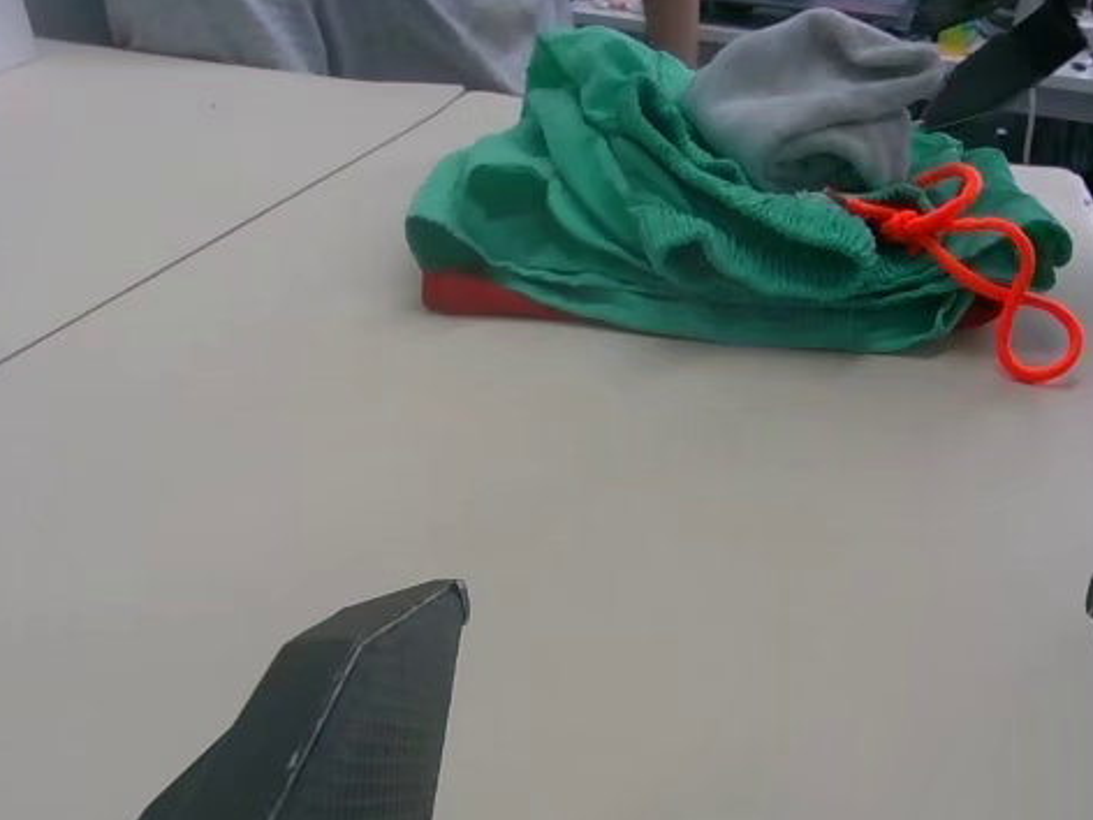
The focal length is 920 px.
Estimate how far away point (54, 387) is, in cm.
28.9
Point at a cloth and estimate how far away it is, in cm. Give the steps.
Position in the image: (804, 98)
Endpoints: (707, 65), (911, 140)
Size in pixels = √((911 − 707)² + (140 − 65)²) = 217 px
Real size ≈ 9.0 cm
Distance from the camera = focal length × real size / size in pixels = 920 × 9.0 / 217 = 38.2 cm
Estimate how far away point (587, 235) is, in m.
0.341
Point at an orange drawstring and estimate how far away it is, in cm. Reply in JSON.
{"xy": [918, 230], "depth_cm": 34.6}
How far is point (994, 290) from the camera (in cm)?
34.4
